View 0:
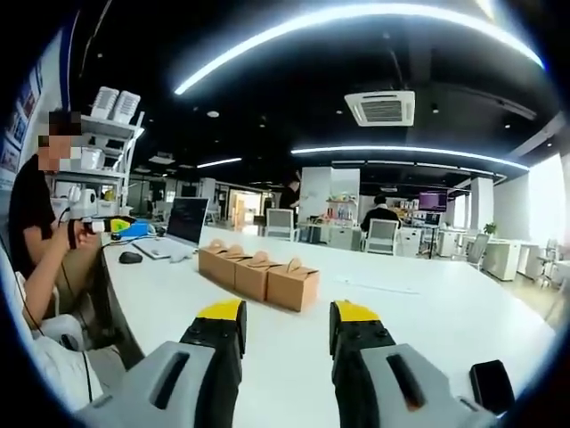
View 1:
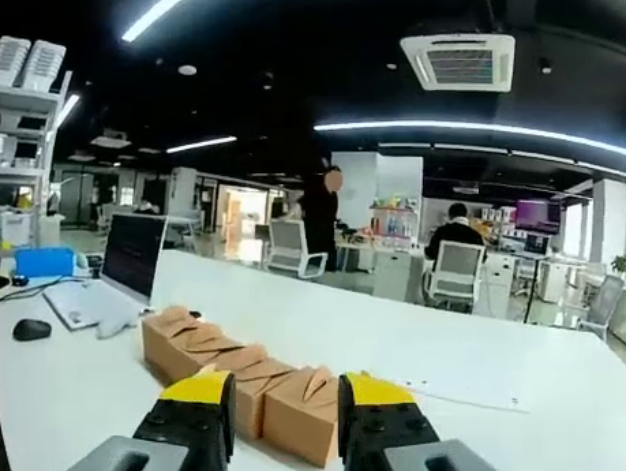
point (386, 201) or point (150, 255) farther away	point (386, 201)
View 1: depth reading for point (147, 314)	64 cm
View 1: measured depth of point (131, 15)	166 cm
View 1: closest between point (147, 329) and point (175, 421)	point (175, 421)
